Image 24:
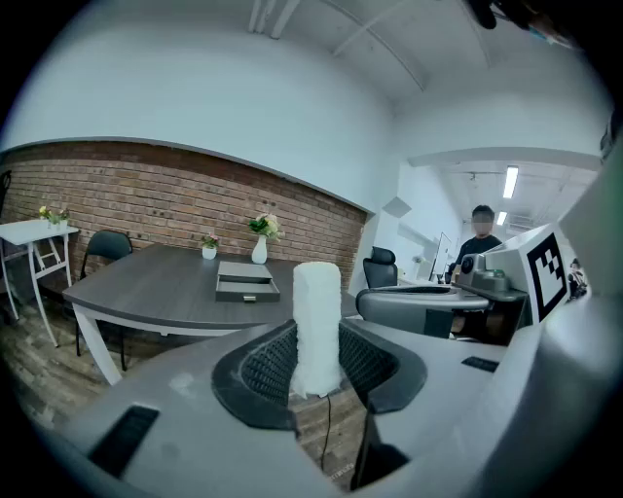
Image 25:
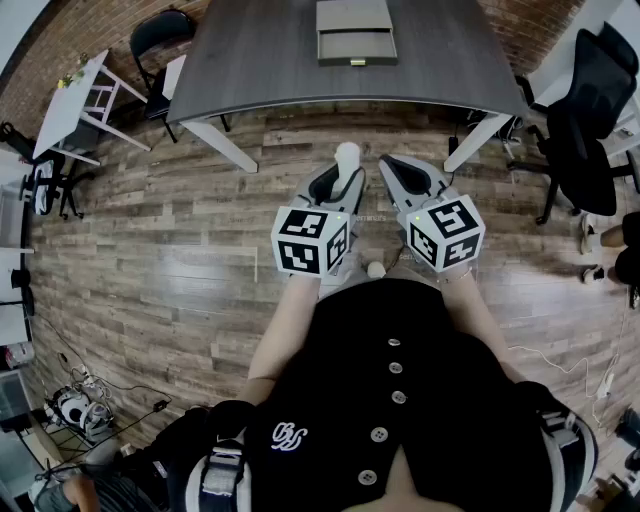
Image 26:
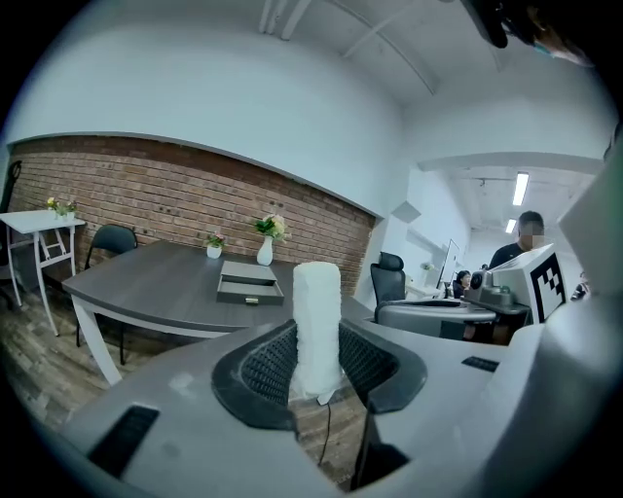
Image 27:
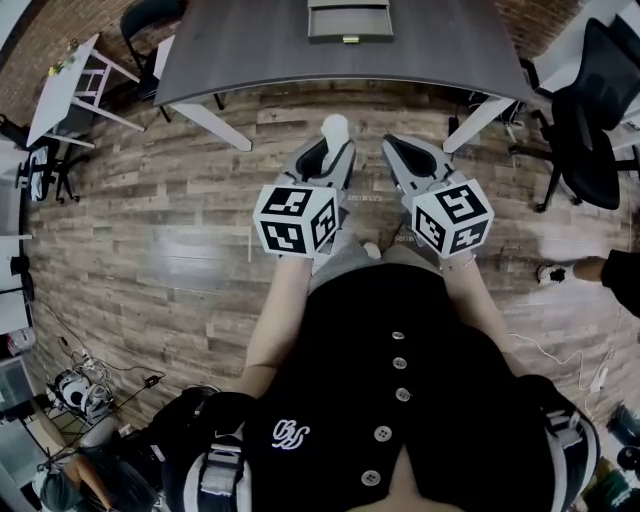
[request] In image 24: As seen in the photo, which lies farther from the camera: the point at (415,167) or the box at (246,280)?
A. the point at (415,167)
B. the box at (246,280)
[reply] A
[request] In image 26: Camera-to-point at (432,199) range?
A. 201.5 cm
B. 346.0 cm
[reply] A
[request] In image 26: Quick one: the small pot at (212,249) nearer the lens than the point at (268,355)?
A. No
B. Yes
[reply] A
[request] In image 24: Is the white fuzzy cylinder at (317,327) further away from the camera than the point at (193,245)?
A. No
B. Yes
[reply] A
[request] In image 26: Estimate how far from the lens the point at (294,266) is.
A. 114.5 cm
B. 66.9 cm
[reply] A
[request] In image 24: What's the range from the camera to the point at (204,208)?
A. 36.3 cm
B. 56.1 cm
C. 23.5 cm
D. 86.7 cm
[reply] D
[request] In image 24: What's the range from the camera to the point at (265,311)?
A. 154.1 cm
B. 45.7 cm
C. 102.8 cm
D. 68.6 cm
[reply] B
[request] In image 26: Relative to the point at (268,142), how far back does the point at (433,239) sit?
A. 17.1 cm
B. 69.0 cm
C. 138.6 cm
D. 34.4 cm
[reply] C
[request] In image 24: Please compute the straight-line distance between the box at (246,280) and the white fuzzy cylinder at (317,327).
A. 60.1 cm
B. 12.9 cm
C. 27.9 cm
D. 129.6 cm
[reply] A
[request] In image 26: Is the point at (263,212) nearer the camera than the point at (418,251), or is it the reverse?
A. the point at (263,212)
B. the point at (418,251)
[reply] A
